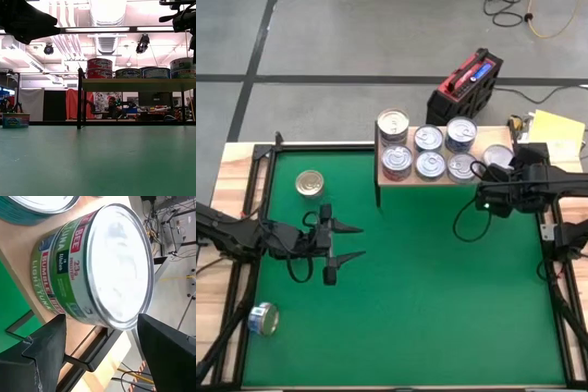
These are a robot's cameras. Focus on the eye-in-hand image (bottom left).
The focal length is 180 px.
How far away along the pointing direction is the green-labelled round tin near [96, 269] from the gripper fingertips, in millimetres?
Projected onto the approach axis, the distance from the fingertips to the green-labelled round tin near [96, 269] comes to 5mm.
